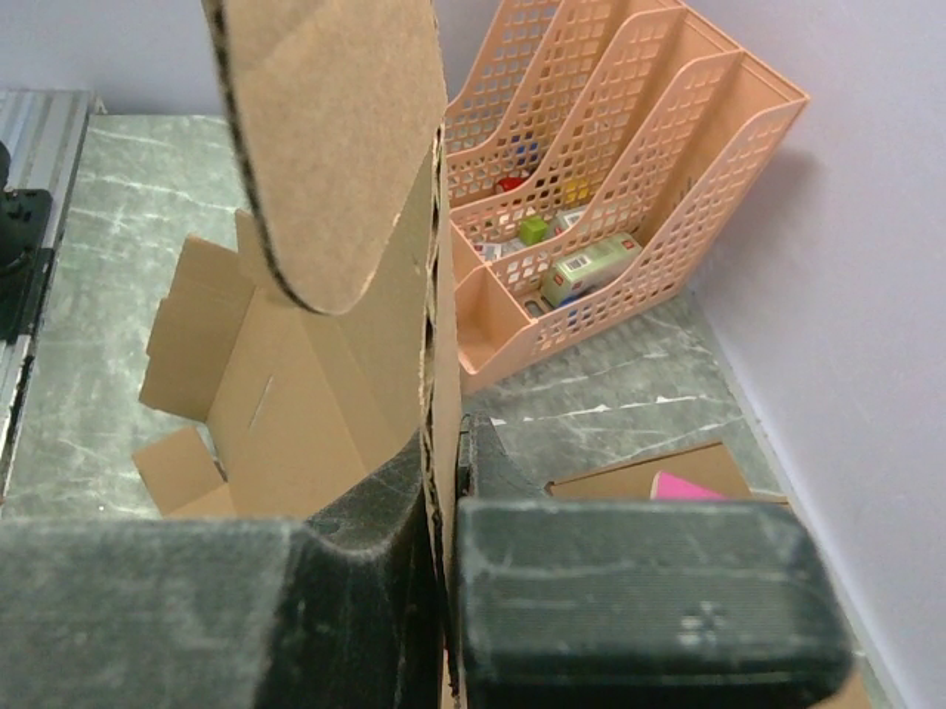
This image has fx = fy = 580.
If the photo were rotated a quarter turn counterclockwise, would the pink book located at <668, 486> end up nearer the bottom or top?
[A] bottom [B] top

B

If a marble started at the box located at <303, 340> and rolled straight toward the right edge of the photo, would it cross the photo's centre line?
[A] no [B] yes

B

